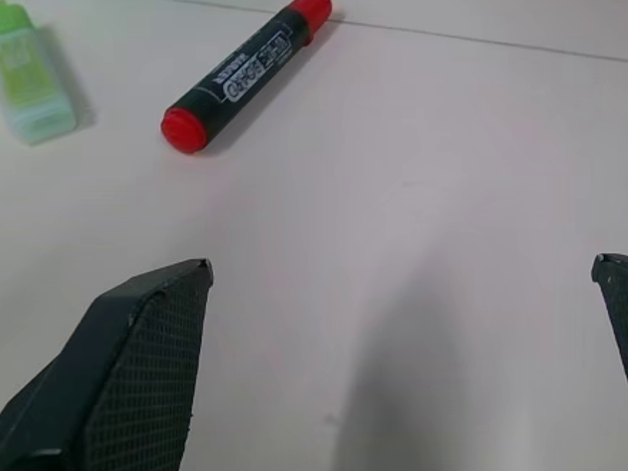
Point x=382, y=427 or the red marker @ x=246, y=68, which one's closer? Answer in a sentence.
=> The closer one is point x=382, y=427.
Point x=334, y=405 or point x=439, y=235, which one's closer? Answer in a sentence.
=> The closer one is point x=334, y=405.
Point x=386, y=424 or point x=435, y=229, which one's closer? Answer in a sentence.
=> The closer one is point x=386, y=424.
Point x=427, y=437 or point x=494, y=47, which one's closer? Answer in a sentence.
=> The closer one is point x=427, y=437.
